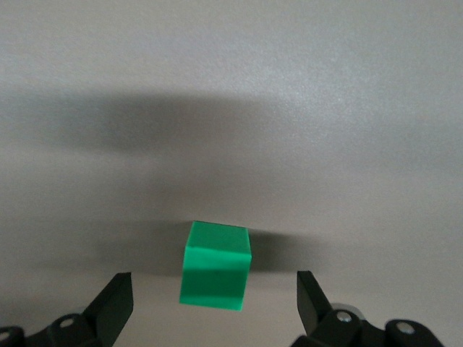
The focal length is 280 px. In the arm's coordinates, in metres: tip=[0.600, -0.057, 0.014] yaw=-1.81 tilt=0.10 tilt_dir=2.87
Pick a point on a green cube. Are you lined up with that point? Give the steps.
Green cube: pixel (218, 251)
Going straight down, the gripper lands at: (214, 276)
Gap right in the picture ≈ 0.004 m
Gap up in the picture ≈ 0.024 m
Picture right, in the arm's axes = (cos(yaw), sin(yaw)) = (cos(-1.81), sin(-1.81)) = (-0.237, -0.972)
Picture up, in the arm's axes = (-sin(yaw), cos(yaw)) = (0.972, -0.237)
Move = gap right × picture right + gap up × picture up = 0.004 × (-0.237, -0.972) + 0.024 × (0.972, -0.237) = (0.022, -0.010) m
Target = tip + move = (0.600, -0.057) + (0.022, -0.010) = (0.622, -0.067) m
Length of the move = √(0.022² + (-0.010)²) = 0.024 m
Lined up (within 0.02 m)? 0.024 ≥ 0.02, so no
